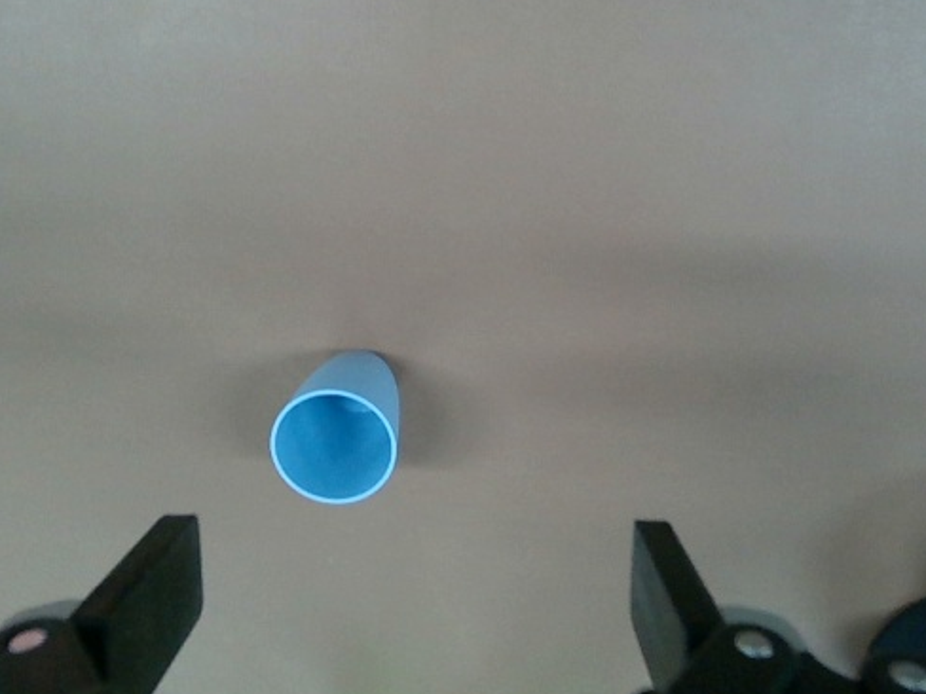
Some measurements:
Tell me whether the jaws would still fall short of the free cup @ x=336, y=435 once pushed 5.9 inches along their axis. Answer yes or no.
yes
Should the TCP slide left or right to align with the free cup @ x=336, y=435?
left
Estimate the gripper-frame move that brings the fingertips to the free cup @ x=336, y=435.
left 3.3 inches, down 4.0 inches and forward 14.1 inches
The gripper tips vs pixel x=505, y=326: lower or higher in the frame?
lower
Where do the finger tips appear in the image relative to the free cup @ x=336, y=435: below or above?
below
